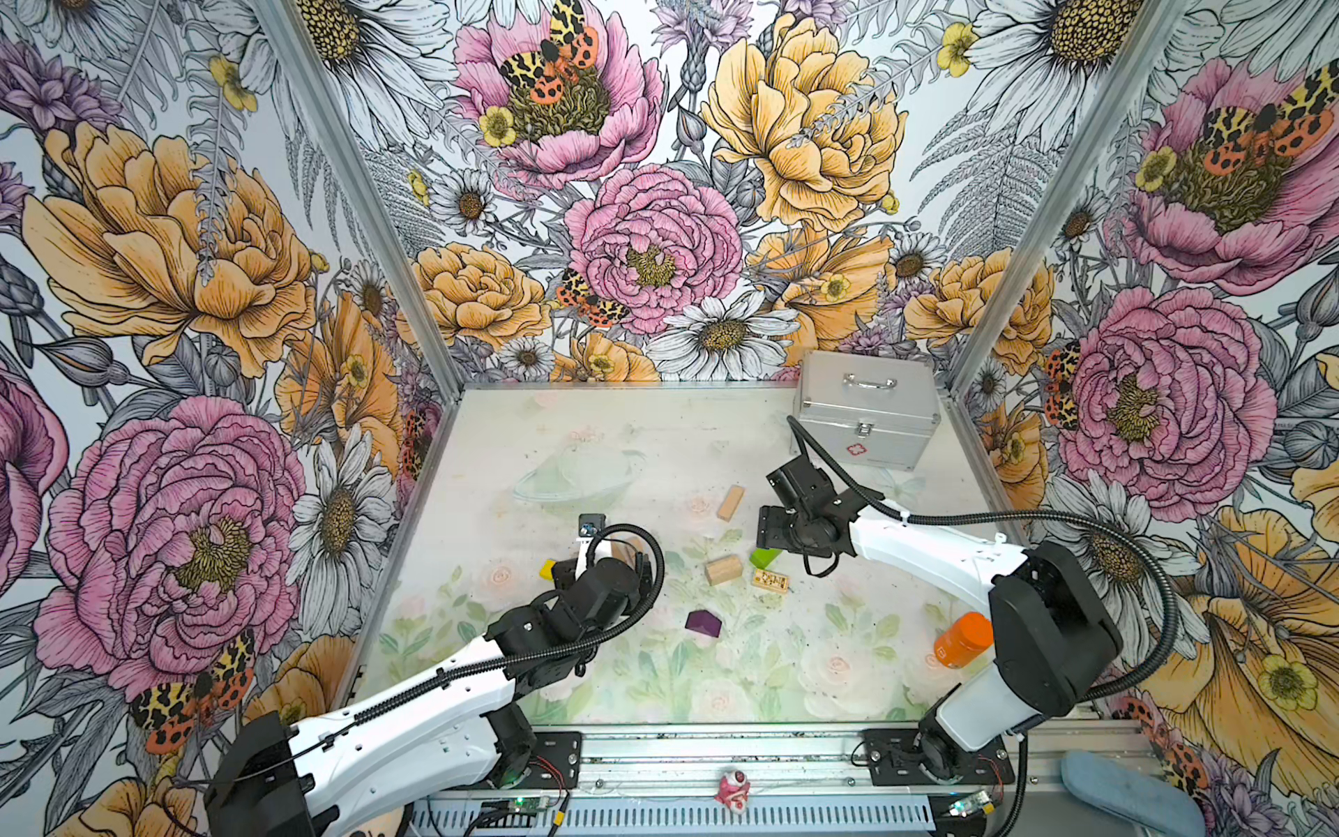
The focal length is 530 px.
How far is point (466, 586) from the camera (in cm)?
92.3
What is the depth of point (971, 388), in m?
1.24
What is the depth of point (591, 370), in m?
1.25
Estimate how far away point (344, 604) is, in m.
0.88
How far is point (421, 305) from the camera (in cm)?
108.5
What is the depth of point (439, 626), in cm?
88.7
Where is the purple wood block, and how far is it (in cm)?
(705, 622), 87.7 cm
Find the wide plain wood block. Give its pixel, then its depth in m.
(720, 568), 0.920 m
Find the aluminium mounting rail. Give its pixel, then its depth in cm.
(1019, 787), 70.7 cm
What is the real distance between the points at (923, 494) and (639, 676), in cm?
64.6
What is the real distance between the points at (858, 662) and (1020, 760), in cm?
23.2
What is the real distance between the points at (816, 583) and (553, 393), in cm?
72.2
